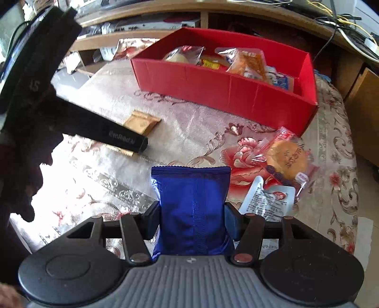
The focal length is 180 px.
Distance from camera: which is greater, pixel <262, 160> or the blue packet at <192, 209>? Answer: pixel <262, 160>
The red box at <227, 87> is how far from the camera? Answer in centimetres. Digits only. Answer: 21.3
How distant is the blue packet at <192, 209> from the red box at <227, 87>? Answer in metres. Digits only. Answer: 0.165
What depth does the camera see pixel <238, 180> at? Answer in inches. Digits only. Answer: 8.0
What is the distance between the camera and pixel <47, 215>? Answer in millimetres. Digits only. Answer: 192
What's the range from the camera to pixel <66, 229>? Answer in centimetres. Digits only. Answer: 18.2
